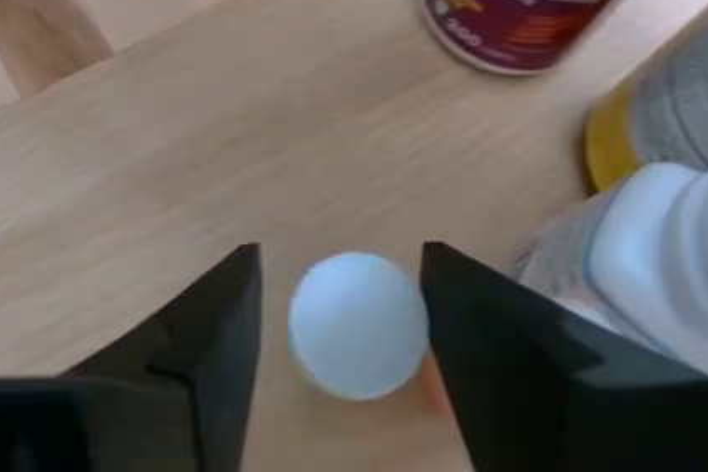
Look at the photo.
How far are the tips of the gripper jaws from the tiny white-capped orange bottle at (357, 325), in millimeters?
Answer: 15 millimeters.
